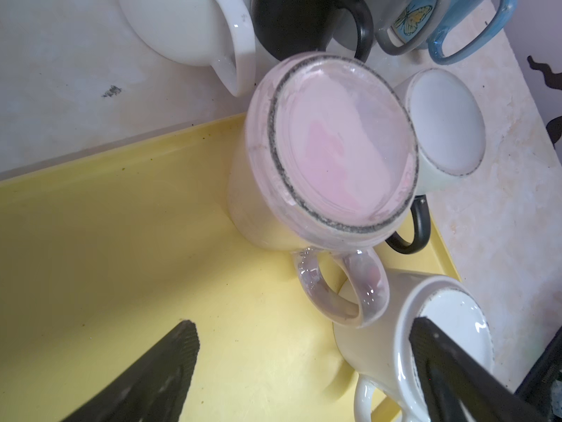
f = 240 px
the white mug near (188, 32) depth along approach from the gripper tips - 5.4 inches
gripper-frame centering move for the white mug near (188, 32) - 3.1 inches to the left and 4.4 inches up
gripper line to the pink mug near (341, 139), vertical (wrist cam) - 2.6 inches up
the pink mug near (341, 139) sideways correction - 0.7 inches to the right
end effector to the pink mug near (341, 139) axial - 1.4 inches
